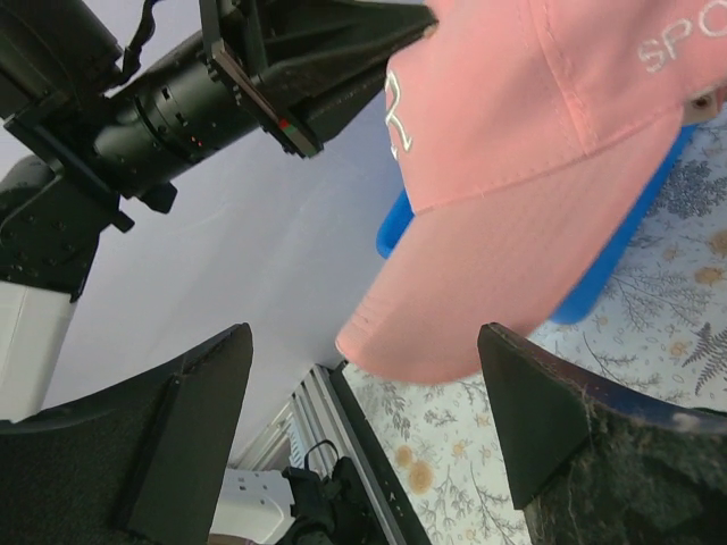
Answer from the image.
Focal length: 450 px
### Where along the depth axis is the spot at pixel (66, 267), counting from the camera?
26.6 centimetres

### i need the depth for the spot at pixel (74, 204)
24.8 centimetres

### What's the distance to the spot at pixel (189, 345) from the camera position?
72.4 centimetres

